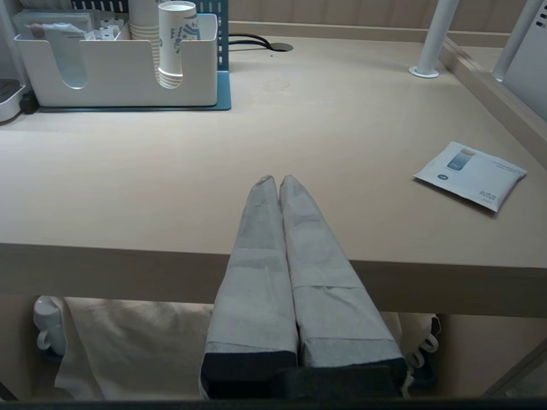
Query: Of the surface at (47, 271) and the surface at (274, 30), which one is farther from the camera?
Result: The surface at (274, 30)
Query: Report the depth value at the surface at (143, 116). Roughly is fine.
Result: 56 cm
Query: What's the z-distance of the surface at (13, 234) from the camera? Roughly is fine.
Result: 36 cm
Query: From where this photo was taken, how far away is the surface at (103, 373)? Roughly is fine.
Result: 70 cm
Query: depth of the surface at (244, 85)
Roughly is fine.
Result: 67 cm
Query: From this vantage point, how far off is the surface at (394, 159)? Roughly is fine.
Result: 52 cm
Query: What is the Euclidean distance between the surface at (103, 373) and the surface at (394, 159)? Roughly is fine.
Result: 66 cm
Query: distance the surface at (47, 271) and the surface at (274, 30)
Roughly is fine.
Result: 73 cm
